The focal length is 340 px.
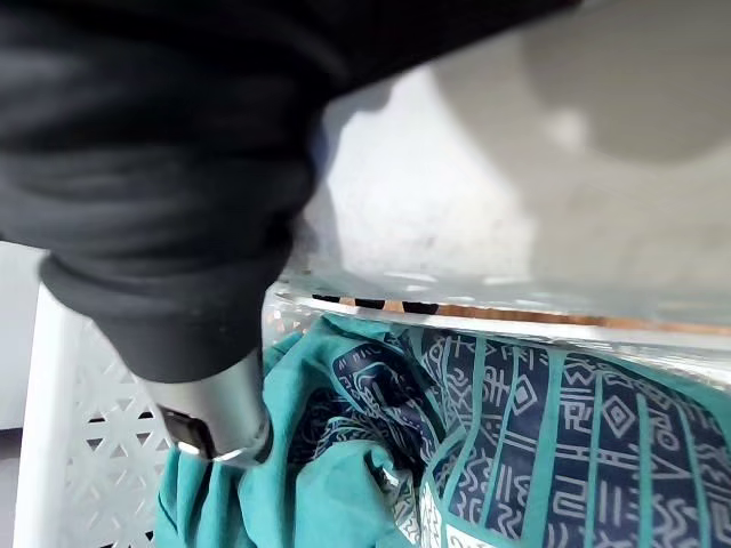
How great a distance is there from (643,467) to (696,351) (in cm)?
4.2

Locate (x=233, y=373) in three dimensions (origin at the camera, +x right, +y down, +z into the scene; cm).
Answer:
(-2.4, 1.7, 6.7)

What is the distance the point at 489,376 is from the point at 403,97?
109 mm

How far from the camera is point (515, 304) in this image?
0.249 feet

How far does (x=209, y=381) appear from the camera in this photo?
2.58 inches

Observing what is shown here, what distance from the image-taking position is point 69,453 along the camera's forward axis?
12.8 cm

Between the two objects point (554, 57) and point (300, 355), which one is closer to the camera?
point (554, 57)

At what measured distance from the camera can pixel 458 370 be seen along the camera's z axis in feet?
0.453

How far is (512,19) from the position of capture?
0.175ft

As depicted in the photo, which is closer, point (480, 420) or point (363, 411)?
point (480, 420)

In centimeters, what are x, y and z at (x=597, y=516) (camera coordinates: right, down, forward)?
(6.9, 6.6, 9.8)

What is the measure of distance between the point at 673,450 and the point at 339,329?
0.131 meters

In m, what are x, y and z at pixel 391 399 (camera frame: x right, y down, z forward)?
(0.015, 0.050, 0.155)

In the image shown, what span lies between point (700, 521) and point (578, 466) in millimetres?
31

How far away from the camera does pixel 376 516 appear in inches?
5.41

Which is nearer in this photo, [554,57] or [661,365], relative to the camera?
[554,57]

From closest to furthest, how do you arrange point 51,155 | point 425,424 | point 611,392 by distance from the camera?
1. point 51,155
2. point 611,392
3. point 425,424

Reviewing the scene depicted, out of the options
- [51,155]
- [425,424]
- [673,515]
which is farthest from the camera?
[425,424]

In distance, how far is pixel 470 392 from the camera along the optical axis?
132mm

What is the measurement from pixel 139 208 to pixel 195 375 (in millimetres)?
34

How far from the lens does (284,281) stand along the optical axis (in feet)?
0.302

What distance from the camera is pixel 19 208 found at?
0.042 m

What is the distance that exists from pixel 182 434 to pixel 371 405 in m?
0.098
